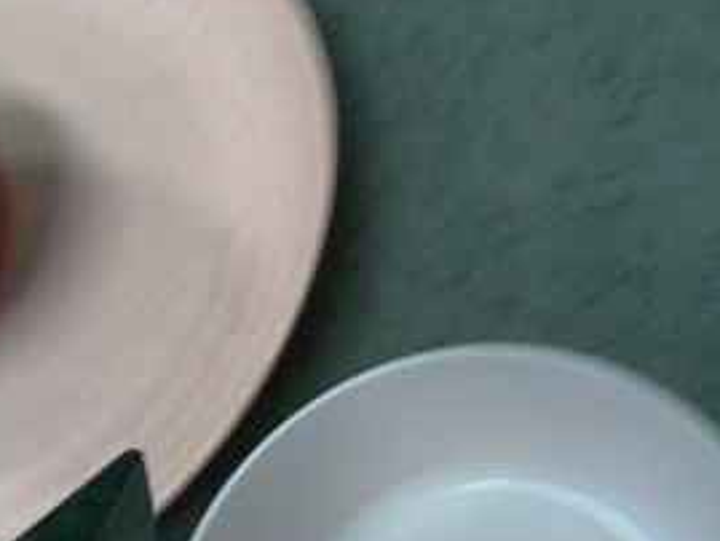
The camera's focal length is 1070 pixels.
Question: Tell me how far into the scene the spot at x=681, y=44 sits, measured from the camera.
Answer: Depth: 286mm.

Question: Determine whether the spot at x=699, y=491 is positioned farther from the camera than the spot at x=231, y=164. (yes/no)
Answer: No.

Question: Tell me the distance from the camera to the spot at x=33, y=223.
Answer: I'd estimate 292mm.

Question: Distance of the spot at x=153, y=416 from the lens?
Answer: Roughly 260mm.

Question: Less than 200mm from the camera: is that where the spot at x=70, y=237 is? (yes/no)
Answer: No.

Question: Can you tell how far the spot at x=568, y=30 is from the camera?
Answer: It's roughly 294mm from the lens.

